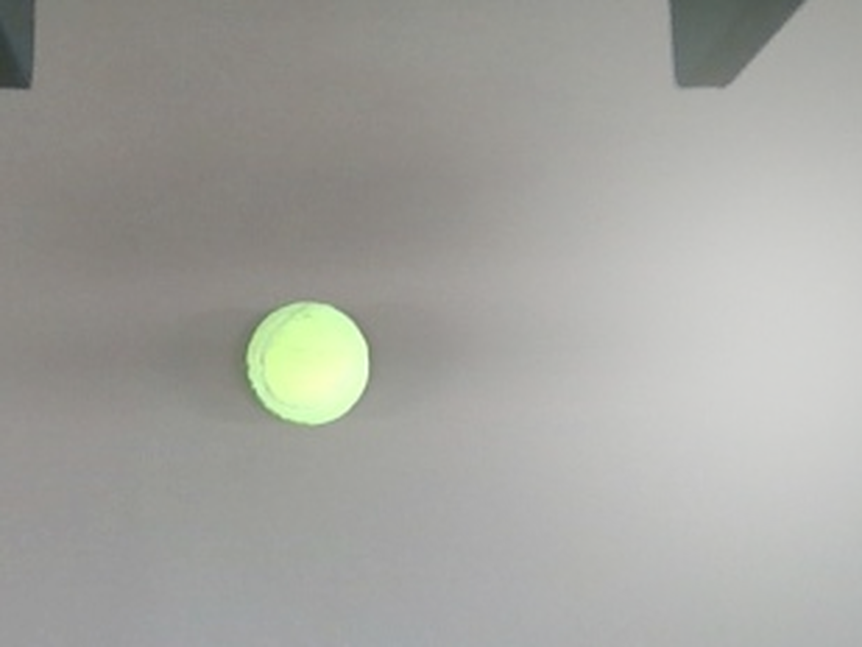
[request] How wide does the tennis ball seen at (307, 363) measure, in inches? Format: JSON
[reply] {"answer_in": 2.6}
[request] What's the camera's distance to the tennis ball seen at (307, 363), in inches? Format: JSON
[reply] {"answer_in": 22.4}
